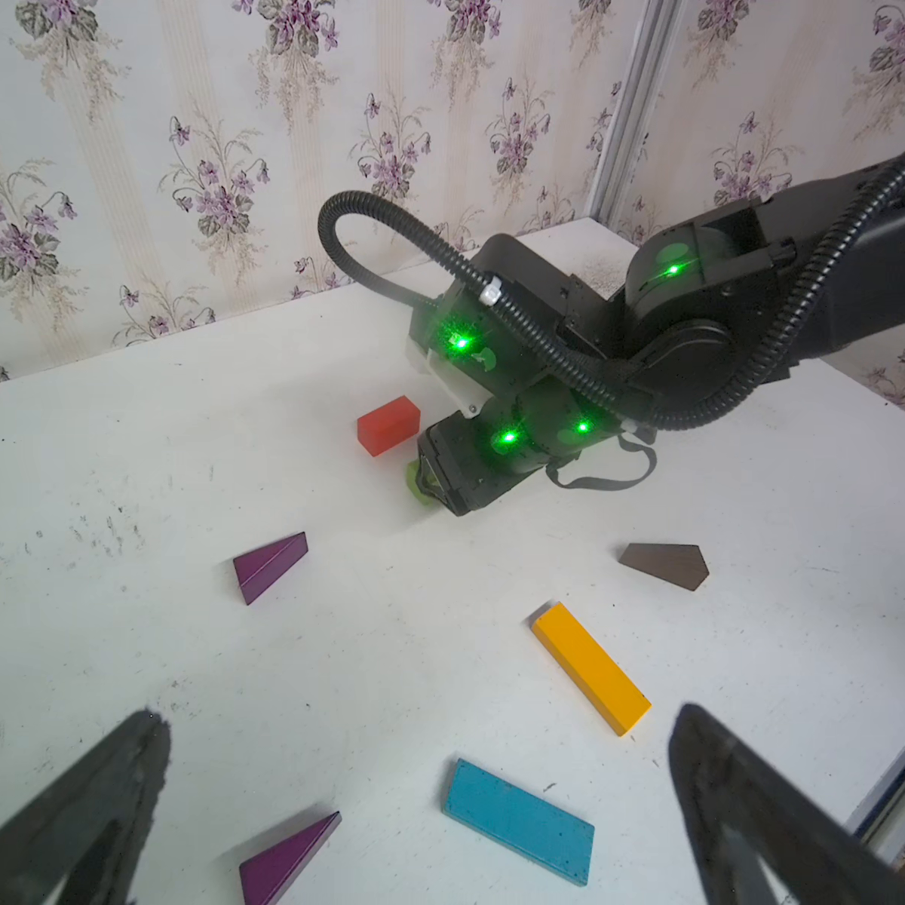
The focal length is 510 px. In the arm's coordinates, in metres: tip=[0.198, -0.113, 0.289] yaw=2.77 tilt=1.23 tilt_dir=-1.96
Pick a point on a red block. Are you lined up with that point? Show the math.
Red block: at (390, 424)
Spot straight below the gripper: (398, 891)
Offset right in the image ≈ -0.016 m
Offset up in the image ≈ 0.332 m
Image right, in the arm's axes = (cos(yaw), sin(yaw)) = (cos(2.77), sin(2.77)) = (-0.932, 0.363)
Image up, in the arm's axes = (-sin(yaw), cos(yaw)) = (-0.363, -0.932)
Move = offset right · image right + offset up · image up = -0.016 · (-0.932, 0.363) + 0.332 · (-0.363, -0.932) = (-0.106, -0.315) m
New position = tip + move = (0.198, -0.113) + (-0.106, -0.315) = (0.092, -0.428) m
Length of the move = √((-0.106)² + (-0.315)²) = 0.332 m
Lined up (within 0.02 m)? 0.332 ≥ 0.02, so no
